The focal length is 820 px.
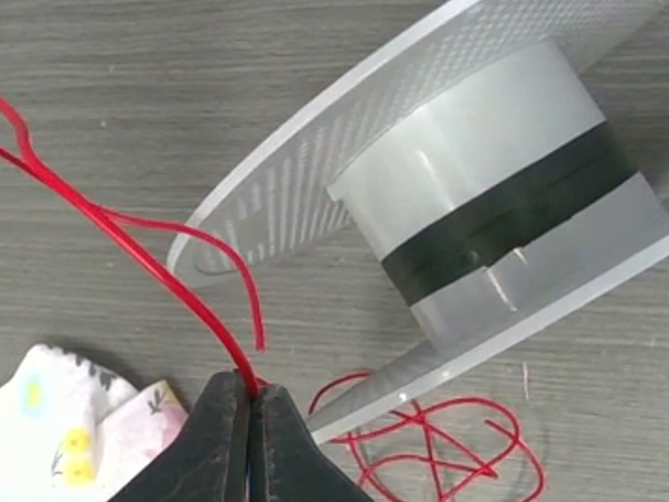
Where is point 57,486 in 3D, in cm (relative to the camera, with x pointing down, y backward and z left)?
(11.0, -36.4, 13.0)

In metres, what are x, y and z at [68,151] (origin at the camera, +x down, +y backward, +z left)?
(-0.051, -0.408, 0.136)

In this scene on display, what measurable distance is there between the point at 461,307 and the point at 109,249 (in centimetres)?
22.9

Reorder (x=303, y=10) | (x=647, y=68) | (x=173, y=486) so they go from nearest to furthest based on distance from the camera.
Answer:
(x=173, y=486) < (x=647, y=68) < (x=303, y=10)

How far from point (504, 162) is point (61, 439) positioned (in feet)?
0.840

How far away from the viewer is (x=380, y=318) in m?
0.374

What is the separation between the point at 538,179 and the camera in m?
0.228

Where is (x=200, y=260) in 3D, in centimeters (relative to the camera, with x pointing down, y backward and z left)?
(0.3, -24.5, 4.1)

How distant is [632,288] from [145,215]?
226 mm

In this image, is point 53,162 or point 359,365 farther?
point 53,162

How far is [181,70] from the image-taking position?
0.395 meters

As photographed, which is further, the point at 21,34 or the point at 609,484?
the point at 21,34

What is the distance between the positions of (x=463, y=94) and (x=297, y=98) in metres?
0.168

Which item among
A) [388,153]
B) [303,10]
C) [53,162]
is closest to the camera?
[388,153]

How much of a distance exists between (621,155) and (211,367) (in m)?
0.218

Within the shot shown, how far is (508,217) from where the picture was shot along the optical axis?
0.742 feet

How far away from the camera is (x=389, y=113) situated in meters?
0.212

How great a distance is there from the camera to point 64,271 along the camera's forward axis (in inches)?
16.09

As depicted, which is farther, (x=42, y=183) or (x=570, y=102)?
(x=42, y=183)

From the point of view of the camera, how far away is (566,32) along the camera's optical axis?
0.819 ft

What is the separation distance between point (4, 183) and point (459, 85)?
11.11 inches

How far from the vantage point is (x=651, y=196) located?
0.249 metres

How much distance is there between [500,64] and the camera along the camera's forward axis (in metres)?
0.228
